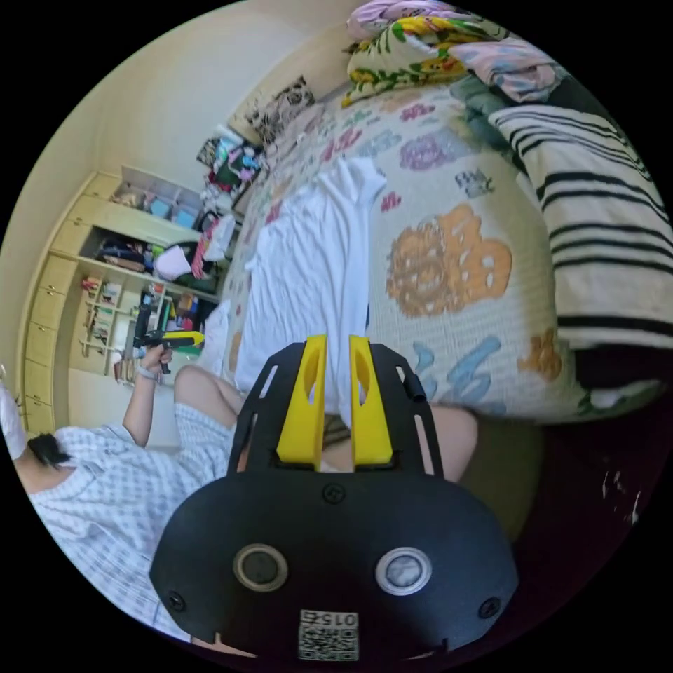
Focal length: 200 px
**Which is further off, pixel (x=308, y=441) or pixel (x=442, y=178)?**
Pixel (x=442, y=178)

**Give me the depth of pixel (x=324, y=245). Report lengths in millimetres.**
423 mm

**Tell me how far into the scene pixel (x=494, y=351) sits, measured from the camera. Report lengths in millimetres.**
188 mm

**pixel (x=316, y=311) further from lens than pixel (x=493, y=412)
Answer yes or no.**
Yes

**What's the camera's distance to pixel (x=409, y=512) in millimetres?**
38 mm

